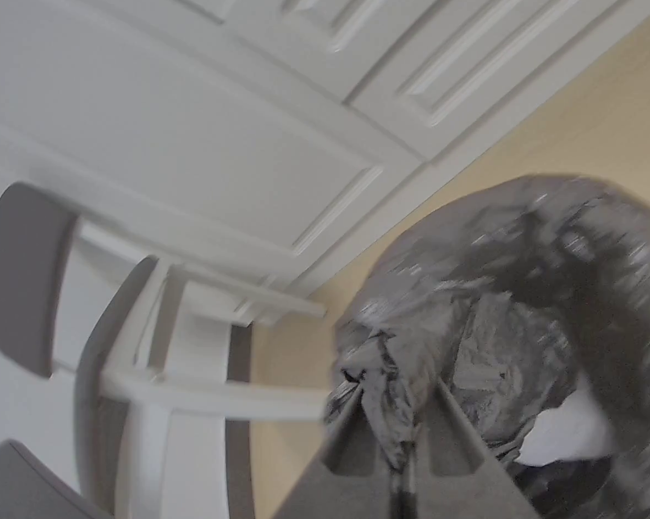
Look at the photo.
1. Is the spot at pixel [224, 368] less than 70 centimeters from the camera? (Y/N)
N
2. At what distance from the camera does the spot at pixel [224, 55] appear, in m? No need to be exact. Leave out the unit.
0.30
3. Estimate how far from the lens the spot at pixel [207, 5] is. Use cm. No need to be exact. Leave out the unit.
25
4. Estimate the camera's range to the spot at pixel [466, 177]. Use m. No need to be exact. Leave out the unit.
0.45
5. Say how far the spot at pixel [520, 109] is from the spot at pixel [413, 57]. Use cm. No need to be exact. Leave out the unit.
21
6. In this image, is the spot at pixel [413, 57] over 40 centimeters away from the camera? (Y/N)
N
